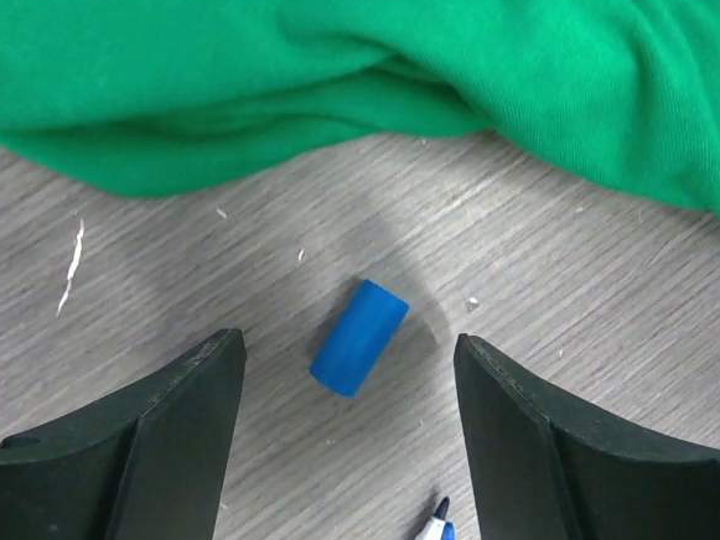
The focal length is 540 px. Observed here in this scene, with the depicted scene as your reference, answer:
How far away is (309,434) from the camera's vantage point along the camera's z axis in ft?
0.518

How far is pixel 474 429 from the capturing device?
0.410 ft

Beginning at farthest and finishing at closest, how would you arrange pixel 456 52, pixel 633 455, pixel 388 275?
pixel 388 275
pixel 456 52
pixel 633 455

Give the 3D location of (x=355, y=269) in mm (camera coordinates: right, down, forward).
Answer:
(-2, 0, 156)

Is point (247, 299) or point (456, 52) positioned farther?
point (247, 299)

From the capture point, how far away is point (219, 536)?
15.5 centimetres

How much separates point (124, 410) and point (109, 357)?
2.54 inches

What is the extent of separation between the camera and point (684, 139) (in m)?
0.131

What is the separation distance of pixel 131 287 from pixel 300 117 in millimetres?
64

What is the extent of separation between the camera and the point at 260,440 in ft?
0.509

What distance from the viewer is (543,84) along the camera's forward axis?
0.116m

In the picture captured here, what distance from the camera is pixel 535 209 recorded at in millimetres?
165

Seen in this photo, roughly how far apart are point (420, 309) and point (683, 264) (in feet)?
0.299

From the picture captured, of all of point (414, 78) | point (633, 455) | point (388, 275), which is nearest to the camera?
point (633, 455)

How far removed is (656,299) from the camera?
176 millimetres

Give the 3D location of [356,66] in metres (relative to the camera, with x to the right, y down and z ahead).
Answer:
(-0.001, -0.042, 0.112)

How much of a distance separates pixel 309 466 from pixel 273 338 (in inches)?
1.60

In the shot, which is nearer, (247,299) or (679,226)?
(247,299)

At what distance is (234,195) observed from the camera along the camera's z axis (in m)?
0.147

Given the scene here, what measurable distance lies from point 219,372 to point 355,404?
0.163 ft

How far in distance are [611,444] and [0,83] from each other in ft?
0.434

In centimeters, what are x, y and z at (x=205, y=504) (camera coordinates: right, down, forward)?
(-3.3, 5.1, 11.3)
